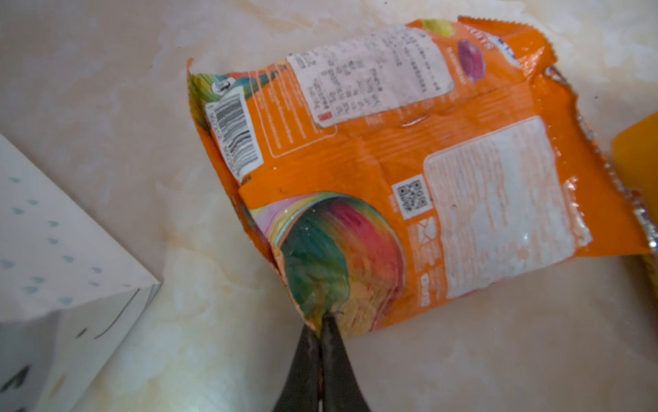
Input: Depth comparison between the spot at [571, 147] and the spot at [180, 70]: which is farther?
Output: the spot at [180, 70]
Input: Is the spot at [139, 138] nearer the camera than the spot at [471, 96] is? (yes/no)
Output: no
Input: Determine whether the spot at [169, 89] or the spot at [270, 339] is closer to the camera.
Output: the spot at [270, 339]
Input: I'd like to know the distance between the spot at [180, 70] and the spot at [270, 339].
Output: about 13.9 cm
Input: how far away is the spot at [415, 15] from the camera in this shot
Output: about 15.3 cm
